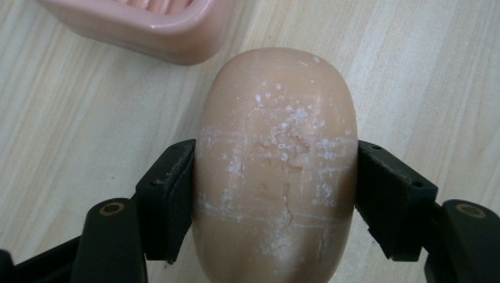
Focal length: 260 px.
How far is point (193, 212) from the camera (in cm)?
8.1
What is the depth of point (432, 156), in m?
0.131
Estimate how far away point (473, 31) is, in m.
0.133
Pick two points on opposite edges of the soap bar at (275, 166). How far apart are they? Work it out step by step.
Physical size ≈ 5.0 cm
Edges: (195, 164), (355, 168)
Size in pixels = √((355 − 195)² + (168 − 164)²) = 160 px
